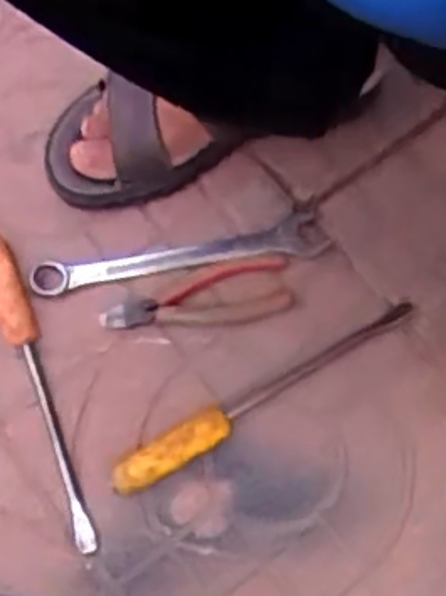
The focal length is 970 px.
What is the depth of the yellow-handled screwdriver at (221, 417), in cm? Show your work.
Edge pixels: (112, 485), (414, 306)
Actual span across the line of sight: about 26.2 cm
Span in the image = sqrt((414 - 112)^2 + (485 - 306)^2) = 351 px
Distance = focal length * actual span / span in the image = 970 * 26.2 / 351 = 72.4 cm
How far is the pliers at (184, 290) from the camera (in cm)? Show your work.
Edge pixels: (99, 319), (285, 288)
Actual span across the line of sight: about 14.8 cm
Span in the image = sqrt((285 - 99)^2 + (319 - 288)^2) = 189 px
Distance = focal length * actual span / span in the image = 970 * 14.8 / 189 = 76.0 cm
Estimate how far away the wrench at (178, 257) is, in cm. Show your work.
Edge pixels: (28, 279), (318, 233)
Actual span across the line of sight: about 23.9 cm
Span in the image = sqrt((318 - 28)^2 + (279 - 233)^2) = 294 px
Distance = focal length * actual span / span in the image = 970 * 23.9 / 294 = 78.9 cm
